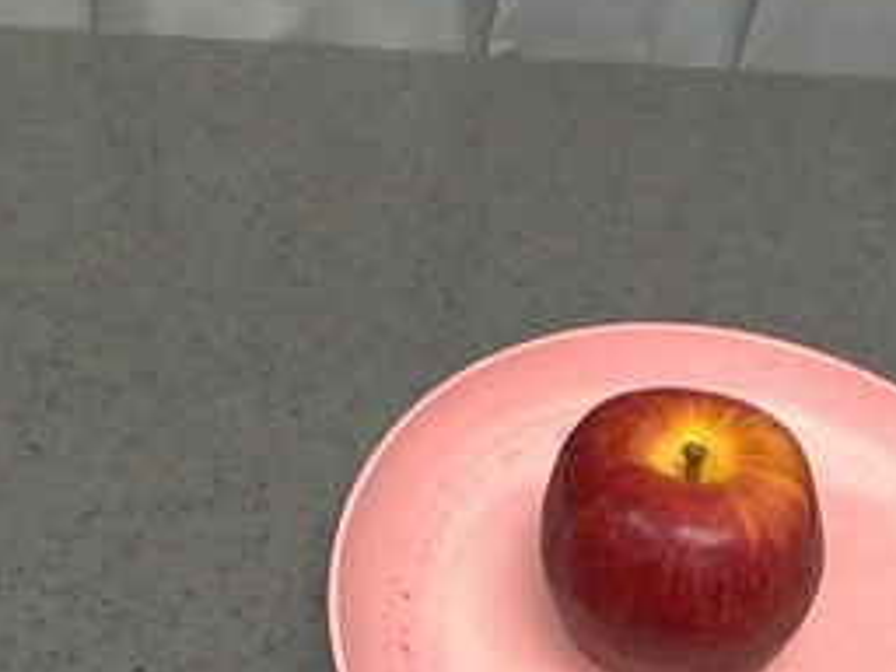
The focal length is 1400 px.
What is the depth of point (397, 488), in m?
0.43
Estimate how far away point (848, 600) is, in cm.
42.4
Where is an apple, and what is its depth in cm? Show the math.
Pixel: (677, 505)
Edge pixels: (540, 522), (819, 568)
Size in the image = sqrt((819 - 540)^2 + (568 - 522)^2) = 283 px
Real size: about 7.4 cm
Depth = focal length * real size / size in the image = 1400 * 7.4 / 283 = 36.6 cm
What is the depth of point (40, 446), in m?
0.47
